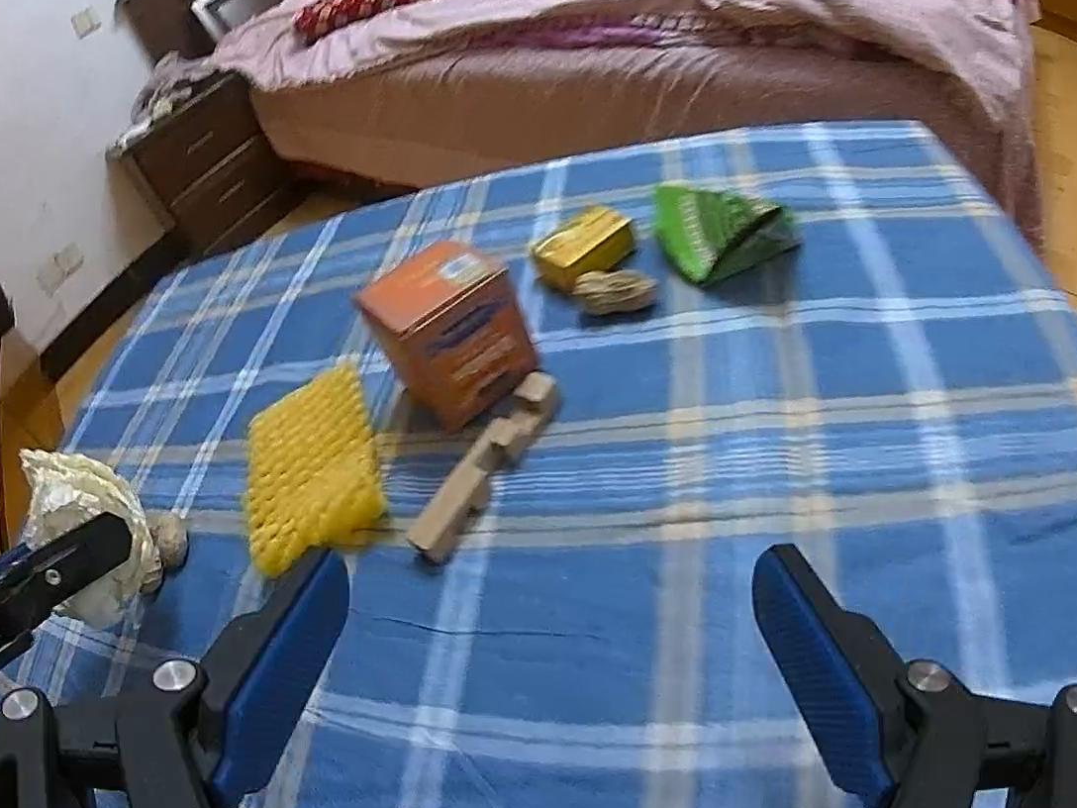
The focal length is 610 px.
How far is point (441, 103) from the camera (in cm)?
105.5
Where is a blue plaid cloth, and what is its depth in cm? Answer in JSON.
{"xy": [553, 768], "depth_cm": 13.8}
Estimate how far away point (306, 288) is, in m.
0.333
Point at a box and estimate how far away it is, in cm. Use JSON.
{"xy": [443, 317], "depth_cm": 19.6}
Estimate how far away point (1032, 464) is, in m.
0.148
